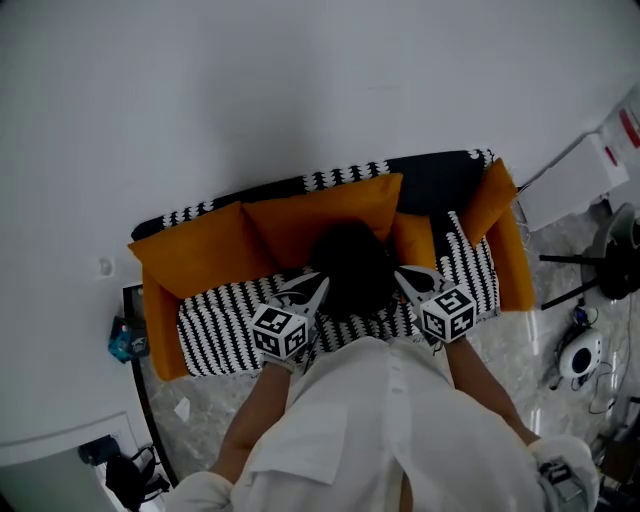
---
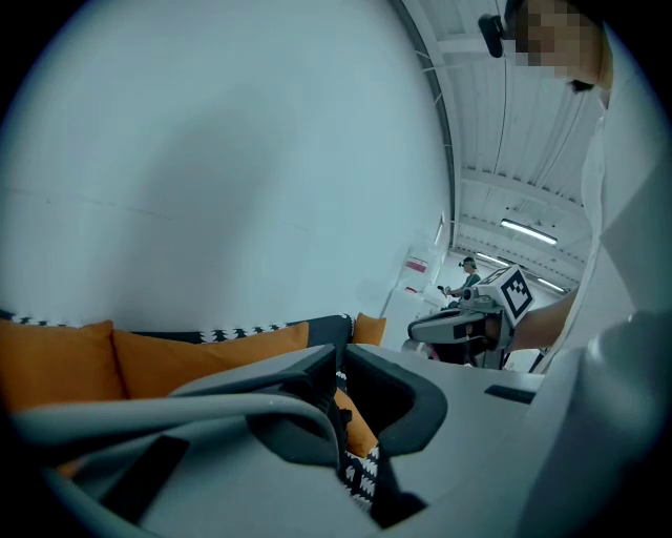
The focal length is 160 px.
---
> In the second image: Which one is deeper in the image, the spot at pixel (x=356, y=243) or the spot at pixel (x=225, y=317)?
The spot at pixel (x=356, y=243).
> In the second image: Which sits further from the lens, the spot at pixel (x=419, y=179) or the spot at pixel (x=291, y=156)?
The spot at pixel (x=419, y=179).
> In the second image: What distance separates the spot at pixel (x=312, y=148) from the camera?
422 mm.
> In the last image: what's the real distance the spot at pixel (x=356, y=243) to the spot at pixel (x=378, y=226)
210 mm.
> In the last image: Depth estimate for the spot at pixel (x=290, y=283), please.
549 mm.
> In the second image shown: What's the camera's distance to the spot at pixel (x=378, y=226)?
870 mm.
